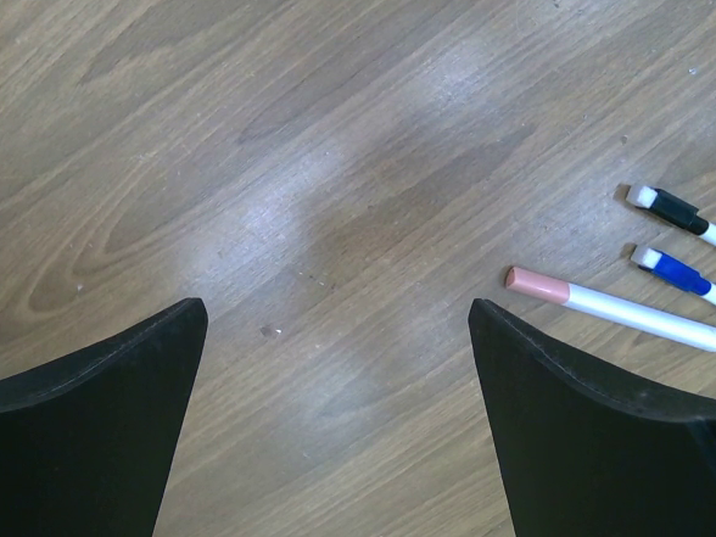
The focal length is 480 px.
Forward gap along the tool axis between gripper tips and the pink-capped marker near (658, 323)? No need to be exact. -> 5 centimetres
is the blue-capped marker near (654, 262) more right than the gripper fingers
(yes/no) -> yes
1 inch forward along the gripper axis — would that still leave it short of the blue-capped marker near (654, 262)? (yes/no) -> yes
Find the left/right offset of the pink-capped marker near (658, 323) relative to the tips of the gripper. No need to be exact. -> right by 17 centimetres
